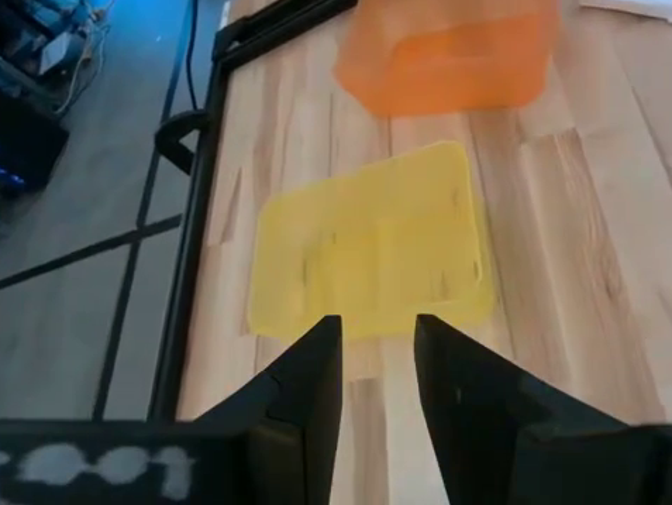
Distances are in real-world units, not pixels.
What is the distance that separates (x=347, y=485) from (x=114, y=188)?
2.64 metres

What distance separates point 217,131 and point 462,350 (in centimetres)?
60.2

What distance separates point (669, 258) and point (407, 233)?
0.627 feet

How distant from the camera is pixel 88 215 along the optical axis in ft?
8.53

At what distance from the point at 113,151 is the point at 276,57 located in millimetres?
2539

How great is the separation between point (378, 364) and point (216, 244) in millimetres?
260

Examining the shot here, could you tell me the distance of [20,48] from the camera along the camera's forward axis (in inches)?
157.41

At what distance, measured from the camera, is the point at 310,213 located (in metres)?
0.43

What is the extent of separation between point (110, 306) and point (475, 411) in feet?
7.48

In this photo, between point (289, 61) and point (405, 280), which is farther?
point (289, 61)

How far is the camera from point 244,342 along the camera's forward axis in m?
0.45

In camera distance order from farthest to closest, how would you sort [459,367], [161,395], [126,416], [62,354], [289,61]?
[62,354]
[126,416]
[289,61]
[161,395]
[459,367]

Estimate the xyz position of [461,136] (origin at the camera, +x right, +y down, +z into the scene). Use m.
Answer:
(0.115, -0.107, 0.419)

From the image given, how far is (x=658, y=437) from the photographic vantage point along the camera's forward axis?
0.04 m

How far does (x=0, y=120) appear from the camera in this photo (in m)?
2.96

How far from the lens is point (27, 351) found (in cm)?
226.8

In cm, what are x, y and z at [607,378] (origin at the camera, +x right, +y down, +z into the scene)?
(17.1, 7.9, 28.2)

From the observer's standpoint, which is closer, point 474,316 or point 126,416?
point 474,316

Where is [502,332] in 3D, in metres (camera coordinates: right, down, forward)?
(0.120, 0.057, 0.327)

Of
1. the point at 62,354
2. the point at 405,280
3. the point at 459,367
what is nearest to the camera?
the point at 459,367

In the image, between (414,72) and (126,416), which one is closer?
(414,72)

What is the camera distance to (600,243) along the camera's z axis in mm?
318

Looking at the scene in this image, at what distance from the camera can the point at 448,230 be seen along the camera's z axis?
0.38 metres
